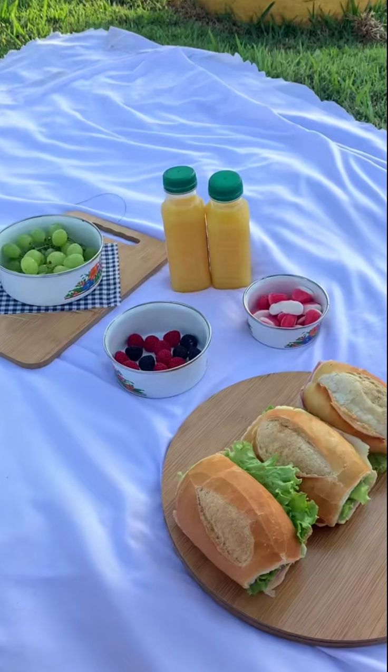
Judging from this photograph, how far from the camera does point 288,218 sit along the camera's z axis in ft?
3.38

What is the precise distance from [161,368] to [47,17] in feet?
4.97

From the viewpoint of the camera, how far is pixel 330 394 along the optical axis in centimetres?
60

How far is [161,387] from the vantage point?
74cm

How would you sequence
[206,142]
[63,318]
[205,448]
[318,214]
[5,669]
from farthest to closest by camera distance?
[206,142] > [318,214] > [63,318] > [205,448] > [5,669]

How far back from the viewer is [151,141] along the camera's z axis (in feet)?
4.26

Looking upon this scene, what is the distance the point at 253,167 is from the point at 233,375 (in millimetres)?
527

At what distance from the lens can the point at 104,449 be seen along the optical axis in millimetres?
707

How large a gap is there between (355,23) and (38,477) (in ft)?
3.70

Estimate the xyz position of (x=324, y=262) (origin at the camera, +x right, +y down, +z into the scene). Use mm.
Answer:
(190, -107, 941)

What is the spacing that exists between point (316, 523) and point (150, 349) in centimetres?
30

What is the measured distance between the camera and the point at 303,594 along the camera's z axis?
531 millimetres

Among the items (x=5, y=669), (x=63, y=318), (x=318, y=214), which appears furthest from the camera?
(x=318, y=214)

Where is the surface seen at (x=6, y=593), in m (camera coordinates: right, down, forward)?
(-0.17, 0.23, 0.59)

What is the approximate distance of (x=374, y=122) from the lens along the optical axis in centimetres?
116

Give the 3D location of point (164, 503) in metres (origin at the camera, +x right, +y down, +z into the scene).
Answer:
(-0.03, 0.16, 0.62)

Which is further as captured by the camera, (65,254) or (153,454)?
(65,254)

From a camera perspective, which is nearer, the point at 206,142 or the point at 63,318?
the point at 63,318

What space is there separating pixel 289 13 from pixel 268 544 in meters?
1.44

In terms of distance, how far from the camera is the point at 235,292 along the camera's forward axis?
89 centimetres

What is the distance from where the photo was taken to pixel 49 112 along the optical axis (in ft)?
4.70

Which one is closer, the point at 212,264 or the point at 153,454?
the point at 153,454

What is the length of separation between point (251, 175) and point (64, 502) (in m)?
0.71
